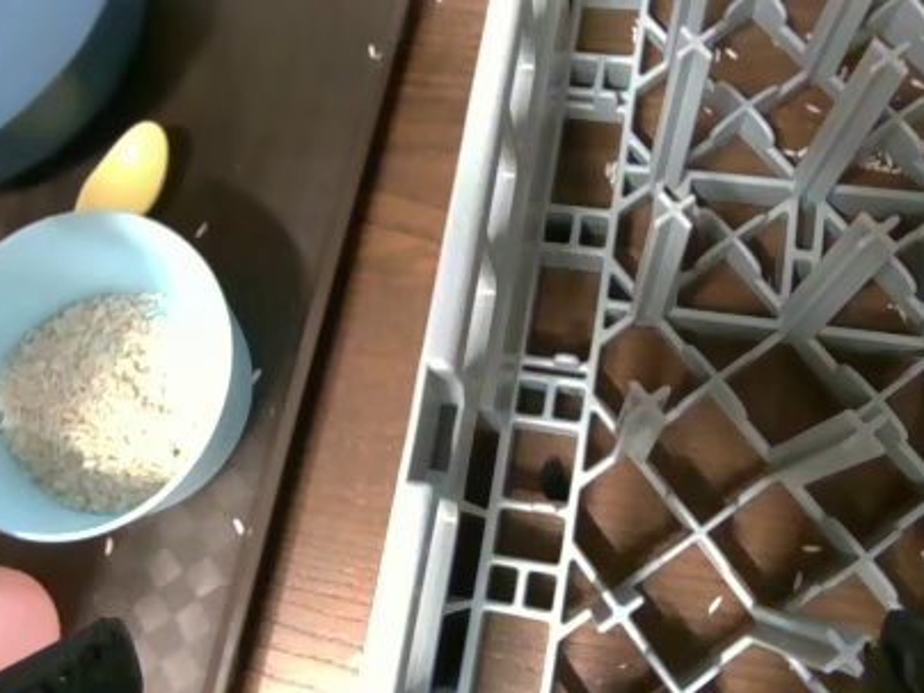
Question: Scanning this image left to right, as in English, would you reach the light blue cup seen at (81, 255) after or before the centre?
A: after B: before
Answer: B

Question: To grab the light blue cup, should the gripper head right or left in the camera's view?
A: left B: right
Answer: A

